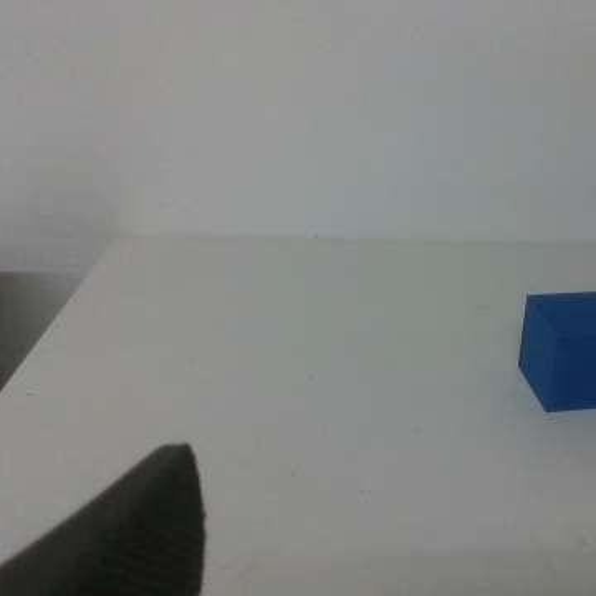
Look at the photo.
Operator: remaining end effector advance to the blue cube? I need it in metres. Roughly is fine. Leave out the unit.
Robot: 0.28
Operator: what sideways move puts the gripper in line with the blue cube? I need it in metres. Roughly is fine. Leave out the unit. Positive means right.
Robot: 0.09
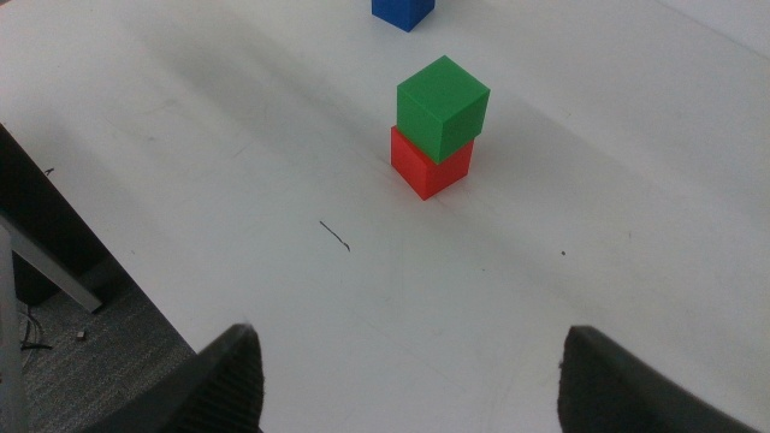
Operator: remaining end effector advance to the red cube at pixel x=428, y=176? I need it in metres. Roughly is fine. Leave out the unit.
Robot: 0.33
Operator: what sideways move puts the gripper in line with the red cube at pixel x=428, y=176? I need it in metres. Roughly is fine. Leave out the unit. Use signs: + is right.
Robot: 0.03
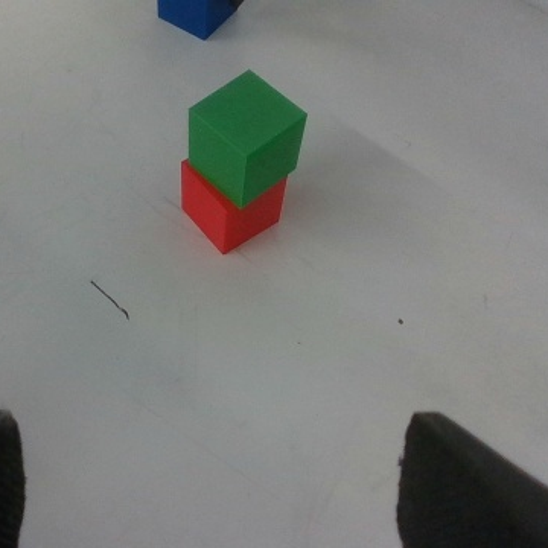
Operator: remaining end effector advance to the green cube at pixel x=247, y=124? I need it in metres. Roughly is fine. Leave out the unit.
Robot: 0.31
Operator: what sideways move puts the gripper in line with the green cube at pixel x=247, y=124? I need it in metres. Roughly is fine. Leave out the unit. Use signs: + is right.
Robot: 0.03
